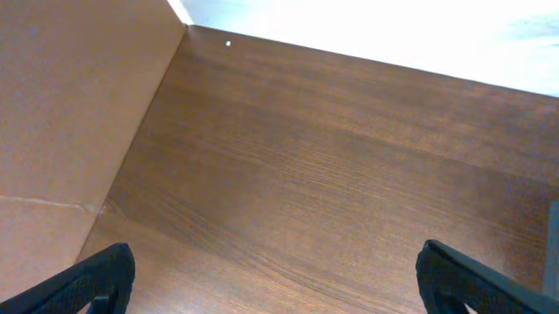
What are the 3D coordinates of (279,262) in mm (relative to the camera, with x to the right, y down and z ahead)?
(-2, 169, 459)

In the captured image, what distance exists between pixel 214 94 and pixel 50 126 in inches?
10.64

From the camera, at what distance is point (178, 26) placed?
1.979 ft

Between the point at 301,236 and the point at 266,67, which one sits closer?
the point at 301,236

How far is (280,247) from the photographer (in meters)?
0.465

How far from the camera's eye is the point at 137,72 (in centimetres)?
53.3

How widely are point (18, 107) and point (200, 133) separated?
0.262 meters

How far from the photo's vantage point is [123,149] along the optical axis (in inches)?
21.83

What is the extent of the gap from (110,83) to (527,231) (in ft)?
2.301

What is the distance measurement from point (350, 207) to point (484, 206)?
0.661 ft

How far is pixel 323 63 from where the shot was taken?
0.546 metres

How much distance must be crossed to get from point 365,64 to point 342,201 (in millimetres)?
261

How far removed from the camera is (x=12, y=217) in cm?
39.5

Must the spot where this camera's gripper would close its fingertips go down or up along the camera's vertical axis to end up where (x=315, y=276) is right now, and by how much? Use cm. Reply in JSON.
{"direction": "down", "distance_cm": 15.2}

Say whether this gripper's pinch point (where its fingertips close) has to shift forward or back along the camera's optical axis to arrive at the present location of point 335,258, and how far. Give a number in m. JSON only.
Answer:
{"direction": "forward", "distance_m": 0.351}

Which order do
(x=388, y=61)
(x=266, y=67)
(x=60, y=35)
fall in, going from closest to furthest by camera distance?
(x=60, y=35)
(x=388, y=61)
(x=266, y=67)

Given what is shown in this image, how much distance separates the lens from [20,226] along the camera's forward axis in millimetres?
408

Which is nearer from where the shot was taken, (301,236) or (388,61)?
(301,236)

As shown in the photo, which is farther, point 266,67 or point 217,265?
point 266,67

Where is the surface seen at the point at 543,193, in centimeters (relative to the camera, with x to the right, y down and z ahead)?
(39.7, 5.3, 42.4)

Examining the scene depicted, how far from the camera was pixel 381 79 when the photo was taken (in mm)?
517

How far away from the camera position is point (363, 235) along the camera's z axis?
450 mm

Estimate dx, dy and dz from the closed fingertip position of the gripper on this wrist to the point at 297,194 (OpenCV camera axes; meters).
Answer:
(0.029, 0.030, 0.389)

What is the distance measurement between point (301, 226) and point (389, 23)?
0.348 m

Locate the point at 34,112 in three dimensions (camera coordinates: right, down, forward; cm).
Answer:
(-33.4, -6.1, 38.1)

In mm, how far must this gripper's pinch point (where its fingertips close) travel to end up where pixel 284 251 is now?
386

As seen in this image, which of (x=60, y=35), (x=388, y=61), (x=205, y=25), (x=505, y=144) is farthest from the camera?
(x=205, y=25)
